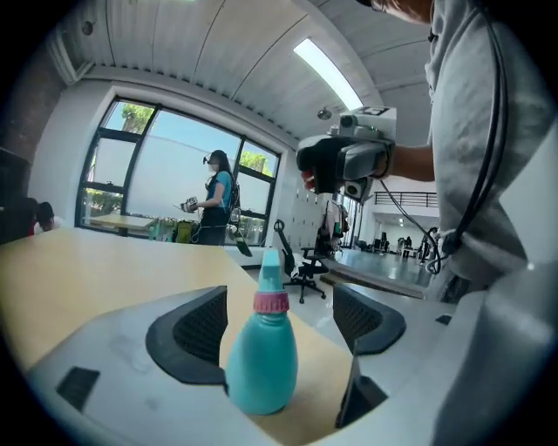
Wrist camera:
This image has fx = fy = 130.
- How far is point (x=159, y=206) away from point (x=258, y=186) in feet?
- About 6.1 ft, straight-line.
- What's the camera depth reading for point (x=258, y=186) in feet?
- Roughly 8.8 ft from the viewpoint.
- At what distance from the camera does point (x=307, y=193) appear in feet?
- That's 8.3 ft.
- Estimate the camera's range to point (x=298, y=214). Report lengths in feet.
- That's 8.0 ft.
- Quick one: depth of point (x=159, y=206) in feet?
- It's 5.5 ft away.
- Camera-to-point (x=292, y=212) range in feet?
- Its depth is about 7.6 ft.
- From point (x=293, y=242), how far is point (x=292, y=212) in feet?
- Around 1.9 ft.
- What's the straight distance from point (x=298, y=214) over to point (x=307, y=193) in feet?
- Around 1.5 ft.
